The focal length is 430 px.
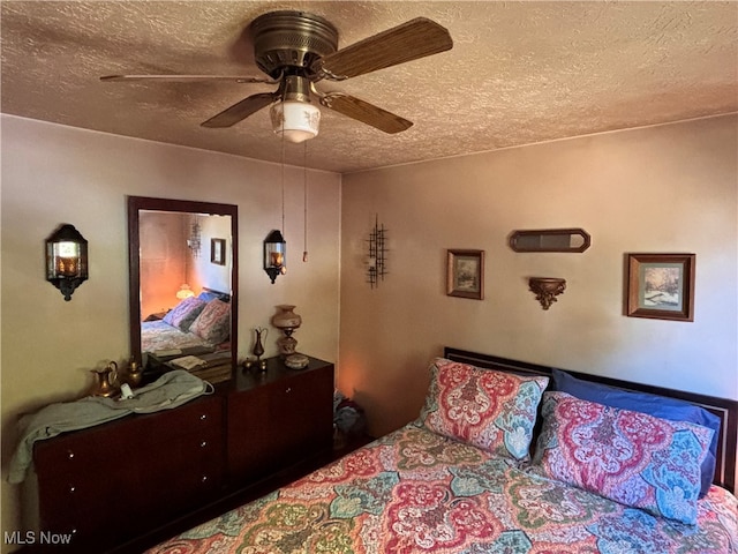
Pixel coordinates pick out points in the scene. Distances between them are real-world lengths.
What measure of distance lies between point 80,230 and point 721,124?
3.36 metres

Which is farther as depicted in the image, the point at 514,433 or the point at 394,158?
the point at 394,158

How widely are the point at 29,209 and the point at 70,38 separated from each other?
4.37 feet

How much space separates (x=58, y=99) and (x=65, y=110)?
0.56ft

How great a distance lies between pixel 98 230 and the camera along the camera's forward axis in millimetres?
2514

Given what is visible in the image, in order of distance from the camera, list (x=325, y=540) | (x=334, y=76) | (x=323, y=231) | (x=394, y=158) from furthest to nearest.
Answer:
(x=323, y=231)
(x=394, y=158)
(x=325, y=540)
(x=334, y=76)

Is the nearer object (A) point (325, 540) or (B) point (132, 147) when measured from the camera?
(A) point (325, 540)

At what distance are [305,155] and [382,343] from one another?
5.23ft

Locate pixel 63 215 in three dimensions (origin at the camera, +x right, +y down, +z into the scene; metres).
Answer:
(-1.68, -0.34, 2.39)

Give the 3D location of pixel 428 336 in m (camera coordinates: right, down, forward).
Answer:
(0.45, 0.45, 3.26)

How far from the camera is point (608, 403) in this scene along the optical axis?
2.20 meters

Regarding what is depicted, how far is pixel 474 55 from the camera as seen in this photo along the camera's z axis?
143cm

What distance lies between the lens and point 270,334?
11.2 feet

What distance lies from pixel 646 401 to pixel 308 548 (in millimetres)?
1736

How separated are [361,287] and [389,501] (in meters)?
2.03

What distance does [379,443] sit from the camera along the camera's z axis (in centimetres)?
241

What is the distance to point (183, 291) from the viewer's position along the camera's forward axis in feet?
9.43

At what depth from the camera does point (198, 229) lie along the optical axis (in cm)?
294

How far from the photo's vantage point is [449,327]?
3.13 meters

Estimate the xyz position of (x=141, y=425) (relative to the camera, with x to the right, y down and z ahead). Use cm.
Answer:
(-120, 78, 229)

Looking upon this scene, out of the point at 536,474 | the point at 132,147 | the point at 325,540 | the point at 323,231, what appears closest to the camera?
the point at 325,540

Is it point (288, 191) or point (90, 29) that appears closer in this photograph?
point (90, 29)

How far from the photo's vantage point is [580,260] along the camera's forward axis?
2.52 meters
